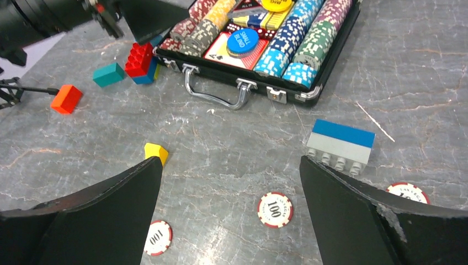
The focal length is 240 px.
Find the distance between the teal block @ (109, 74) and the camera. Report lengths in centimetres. 45 centimetres
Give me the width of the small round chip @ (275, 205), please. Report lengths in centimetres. 4 centimetres
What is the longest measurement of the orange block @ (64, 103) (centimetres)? 6 centimetres
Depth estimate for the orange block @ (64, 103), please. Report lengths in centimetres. 44 centimetres
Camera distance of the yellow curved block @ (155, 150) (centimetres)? 33 centimetres
